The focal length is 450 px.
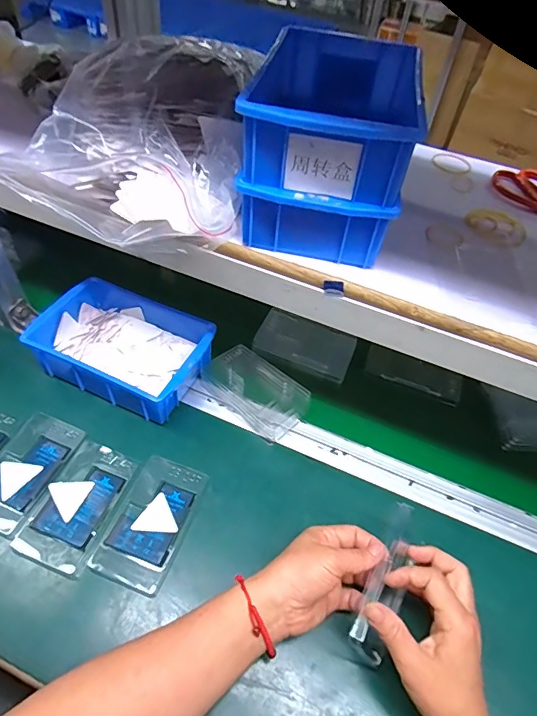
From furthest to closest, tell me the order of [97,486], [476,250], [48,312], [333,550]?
[48,312], [97,486], [476,250], [333,550]

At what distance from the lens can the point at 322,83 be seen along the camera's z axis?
1.515 feet

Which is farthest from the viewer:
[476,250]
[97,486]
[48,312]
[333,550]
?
[48,312]

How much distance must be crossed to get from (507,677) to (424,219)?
0.461m

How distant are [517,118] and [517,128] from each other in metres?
0.045

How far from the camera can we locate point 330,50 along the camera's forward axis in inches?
17.29

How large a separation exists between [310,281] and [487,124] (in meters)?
2.433

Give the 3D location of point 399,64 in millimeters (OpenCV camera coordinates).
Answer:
(125, -279, 427)

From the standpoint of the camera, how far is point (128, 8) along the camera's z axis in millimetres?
616

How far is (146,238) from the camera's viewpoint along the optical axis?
0.389m

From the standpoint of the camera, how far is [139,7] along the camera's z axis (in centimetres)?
62.5

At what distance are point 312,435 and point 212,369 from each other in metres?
0.153

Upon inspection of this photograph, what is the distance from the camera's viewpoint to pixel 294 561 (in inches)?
15.02

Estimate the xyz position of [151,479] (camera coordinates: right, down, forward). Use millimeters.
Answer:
(-128, 133, 489)

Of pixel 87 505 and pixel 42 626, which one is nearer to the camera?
pixel 42 626

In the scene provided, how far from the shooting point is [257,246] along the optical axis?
0.405 meters

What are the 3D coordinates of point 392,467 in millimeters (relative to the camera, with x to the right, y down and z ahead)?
(149, 131, 537)

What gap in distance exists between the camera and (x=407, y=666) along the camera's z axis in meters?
0.349

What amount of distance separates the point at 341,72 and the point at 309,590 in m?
0.486

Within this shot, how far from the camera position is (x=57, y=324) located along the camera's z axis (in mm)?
575

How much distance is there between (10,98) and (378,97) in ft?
1.620

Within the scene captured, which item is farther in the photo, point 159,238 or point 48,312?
point 48,312

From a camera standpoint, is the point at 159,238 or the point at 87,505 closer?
the point at 159,238
